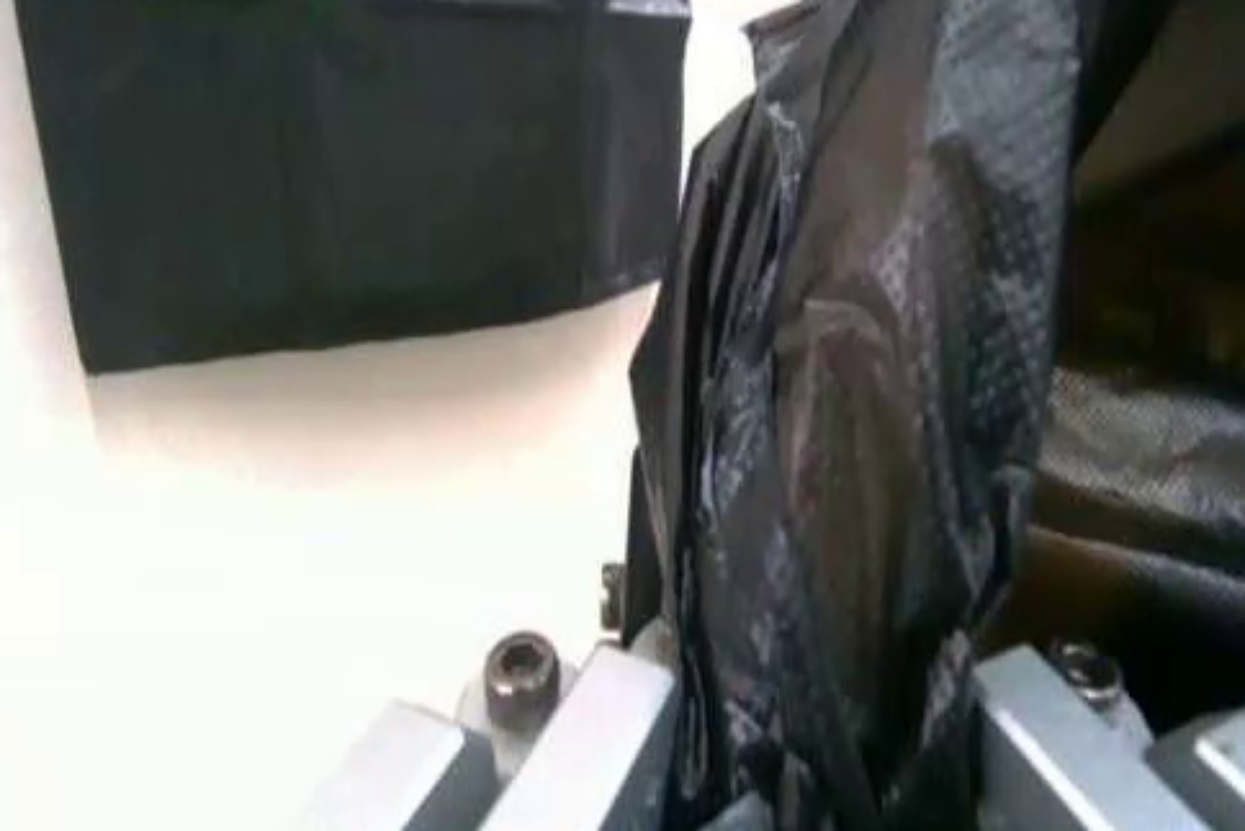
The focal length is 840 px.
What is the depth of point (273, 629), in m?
0.444
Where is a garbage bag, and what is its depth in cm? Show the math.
Location: (353, 37)
Opposite edges: (29, 81), (680, 81)
Size in pixels = 680 - 29 = 651 px
Actual size ≈ 29.2 cm
Distance from the camera = focal length · actual size / size in pixels = 840 · 29.2 / 651 = 37.7 cm
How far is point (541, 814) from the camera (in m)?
0.072
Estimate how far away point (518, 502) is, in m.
0.520
